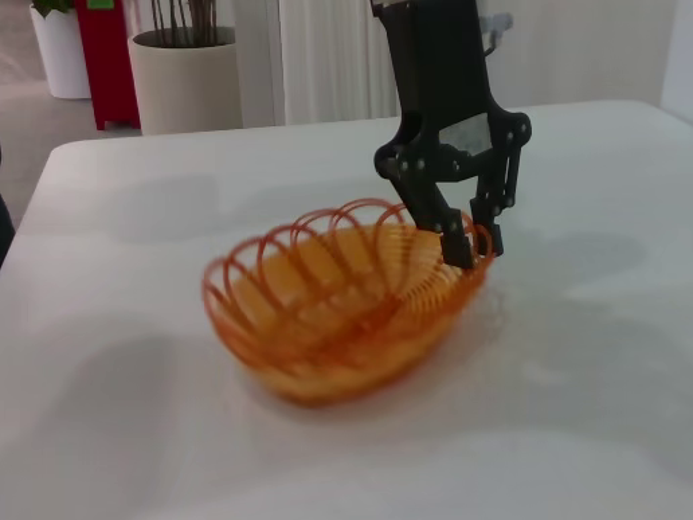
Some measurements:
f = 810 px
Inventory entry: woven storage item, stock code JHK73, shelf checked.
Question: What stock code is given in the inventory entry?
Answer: The stock code is JHK73.

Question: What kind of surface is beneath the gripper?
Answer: It is a smooth white tabletop with rounded corners.

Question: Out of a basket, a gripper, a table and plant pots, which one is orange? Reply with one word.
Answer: Basket

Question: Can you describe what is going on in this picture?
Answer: A black robotic gripper is holding the rim of an orange-brown woven basket over a white table. The basket looks empty and has a looped edge. Behind the table there are plants in pots, something red and a pale curtain-like backdrop.

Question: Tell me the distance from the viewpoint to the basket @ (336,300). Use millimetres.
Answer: Around 478 mm

